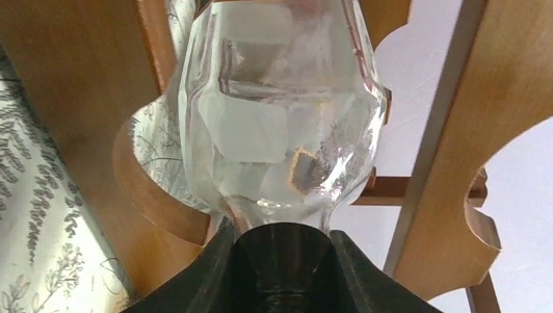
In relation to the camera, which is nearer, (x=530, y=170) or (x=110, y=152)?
(x=110, y=152)

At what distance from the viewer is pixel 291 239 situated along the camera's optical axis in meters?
0.12

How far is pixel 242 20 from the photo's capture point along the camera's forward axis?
0.16 meters

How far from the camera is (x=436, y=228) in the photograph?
149mm

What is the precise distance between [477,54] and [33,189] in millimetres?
125

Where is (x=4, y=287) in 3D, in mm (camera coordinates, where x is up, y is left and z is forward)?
(-35, 72, 119)

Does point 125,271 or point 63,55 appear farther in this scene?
point 125,271

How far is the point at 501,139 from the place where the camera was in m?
0.12

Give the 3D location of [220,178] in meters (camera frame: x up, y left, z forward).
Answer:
(-0.007, 0.017, 0.142)

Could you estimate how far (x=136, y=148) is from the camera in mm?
211

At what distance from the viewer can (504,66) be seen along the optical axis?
0.337 ft

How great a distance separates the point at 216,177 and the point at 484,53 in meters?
0.08

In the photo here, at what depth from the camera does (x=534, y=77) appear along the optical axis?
103 millimetres

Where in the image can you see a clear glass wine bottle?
(280, 83)

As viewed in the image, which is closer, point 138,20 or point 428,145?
point 138,20

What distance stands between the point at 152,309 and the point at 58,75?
0.216 feet

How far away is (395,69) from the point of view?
26.07 inches
